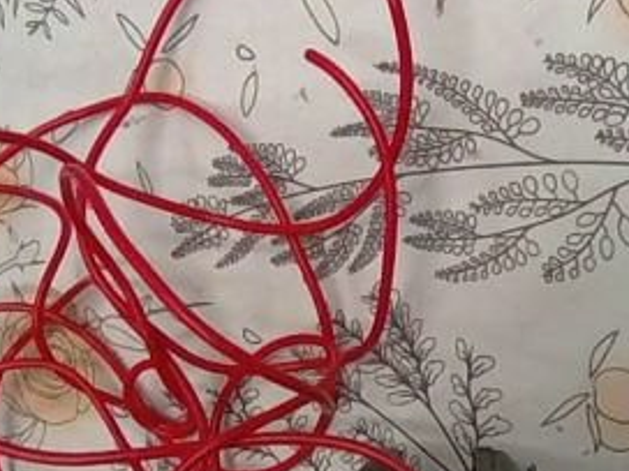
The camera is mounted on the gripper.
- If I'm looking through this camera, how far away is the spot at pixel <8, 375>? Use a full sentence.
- The spot at pixel <8, 375> is at a depth of 20 centimetres.
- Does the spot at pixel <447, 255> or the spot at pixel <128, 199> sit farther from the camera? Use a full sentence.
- Depth comparison of the spot at pixel <447, 255> and the spot at pixel <128, 199>: the farther is the spot at pixel <128, 199>.
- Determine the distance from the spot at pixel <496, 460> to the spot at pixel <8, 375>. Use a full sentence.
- The distance from the spot at pixel <496, 460> to the spot at pixel <8, 375> is 12 centimetres.
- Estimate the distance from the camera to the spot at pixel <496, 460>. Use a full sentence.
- The spot at pixel <496, 460> appears at a camera distance of 13 centimetres.
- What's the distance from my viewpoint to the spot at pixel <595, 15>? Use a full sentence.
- The spot at pixel <595, 15> is at a depth of 13 centimetres.
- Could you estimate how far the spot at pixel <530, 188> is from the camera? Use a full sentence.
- The camera is separated from the spot at pixel <530, 188> by 14 centimetres.
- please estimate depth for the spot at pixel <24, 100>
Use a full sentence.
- Looking through the camera, the spot at pixel <24, 100> is about 19 centimetres away.
